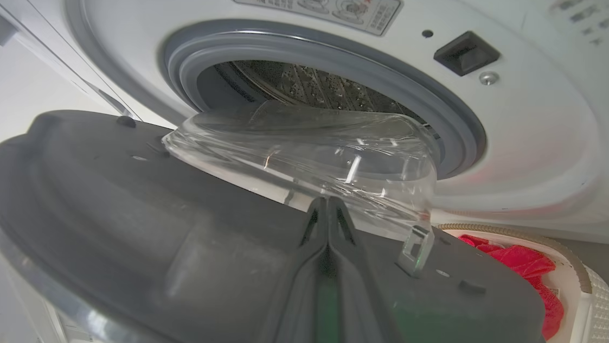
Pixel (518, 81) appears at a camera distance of 128 millimetres.
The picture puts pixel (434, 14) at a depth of 106 millimetres.
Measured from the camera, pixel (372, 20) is 121 millimetres away.
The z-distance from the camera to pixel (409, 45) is 130 millimetres.
